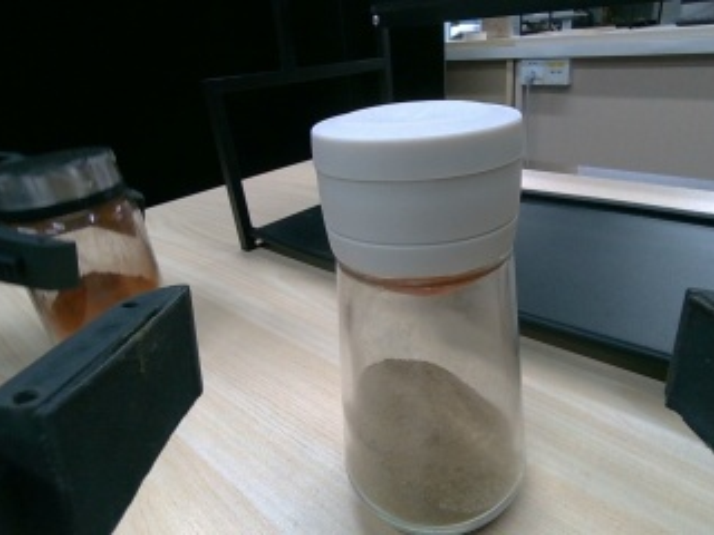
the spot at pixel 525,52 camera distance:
1.56 m
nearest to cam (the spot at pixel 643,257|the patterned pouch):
not found
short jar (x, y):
81,239
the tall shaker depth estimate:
0.13 m
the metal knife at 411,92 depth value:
metal knife not found
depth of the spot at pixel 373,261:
0.13 m
